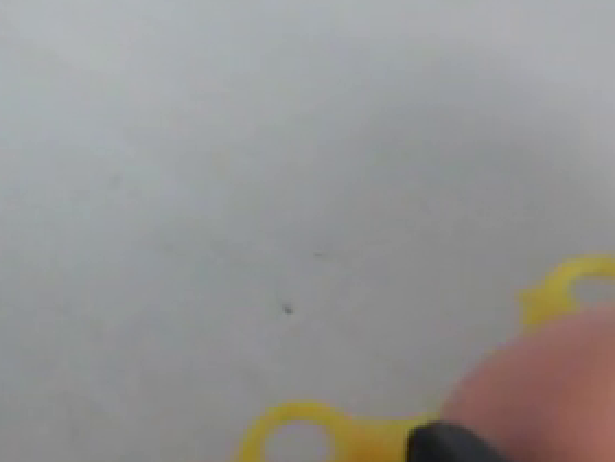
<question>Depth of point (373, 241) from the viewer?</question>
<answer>22.5 cm</answer>
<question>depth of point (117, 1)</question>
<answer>27.2 cm</answer>
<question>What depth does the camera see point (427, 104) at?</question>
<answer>24.5 cm</answer>
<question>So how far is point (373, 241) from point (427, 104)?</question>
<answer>3.9 cm</answer>
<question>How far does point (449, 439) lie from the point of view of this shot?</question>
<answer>11.5 cm</answer>
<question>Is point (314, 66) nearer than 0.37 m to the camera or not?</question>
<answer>Yes</answer>
